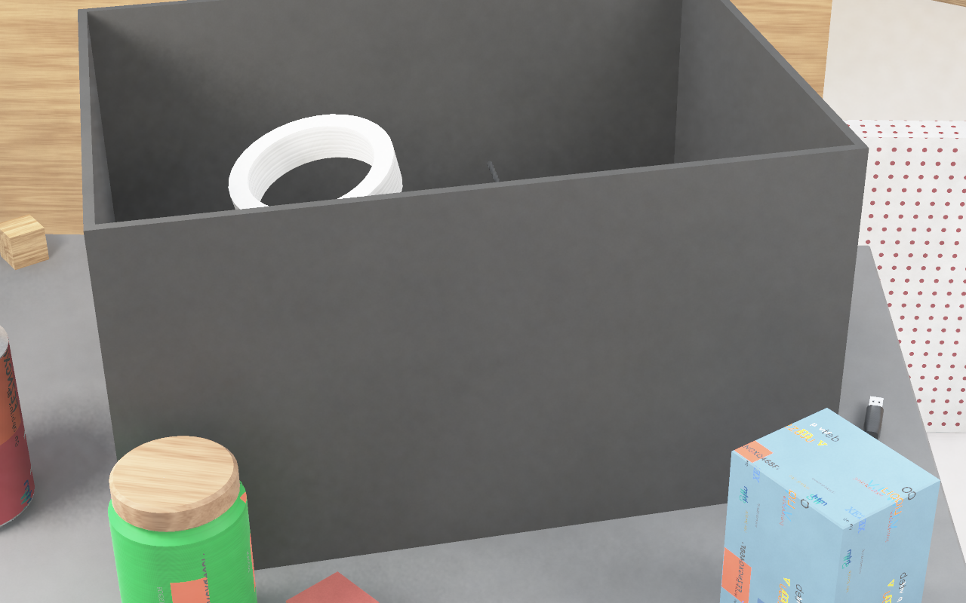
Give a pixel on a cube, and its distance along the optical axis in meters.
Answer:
(23, 242), 1.230 meters

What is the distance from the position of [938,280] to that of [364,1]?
5.289ft

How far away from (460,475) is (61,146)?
32.51 inches

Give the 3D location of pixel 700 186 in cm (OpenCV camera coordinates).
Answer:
(11.2, -5.9, 88.0)

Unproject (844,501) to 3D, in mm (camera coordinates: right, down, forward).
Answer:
(167, 93, 793)

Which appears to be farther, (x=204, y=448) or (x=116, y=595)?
(x=116, y=595)

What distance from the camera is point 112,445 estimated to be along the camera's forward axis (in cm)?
104.7

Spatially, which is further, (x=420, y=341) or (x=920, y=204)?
(x=920, y=204)

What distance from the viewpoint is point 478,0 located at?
1.120m

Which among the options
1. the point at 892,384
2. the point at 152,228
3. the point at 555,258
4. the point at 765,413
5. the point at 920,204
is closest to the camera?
the point at 152,228

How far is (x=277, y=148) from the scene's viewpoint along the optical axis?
1025 millimetres

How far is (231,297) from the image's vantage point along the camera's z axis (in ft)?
2.806

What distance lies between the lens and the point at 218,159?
1138 millimetres

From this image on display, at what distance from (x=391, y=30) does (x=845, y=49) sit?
3046mm

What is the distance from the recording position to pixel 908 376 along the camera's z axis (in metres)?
1.105

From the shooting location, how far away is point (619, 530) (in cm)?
97.1

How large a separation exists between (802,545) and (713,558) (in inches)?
5.82

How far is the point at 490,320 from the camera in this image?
0.894 meters
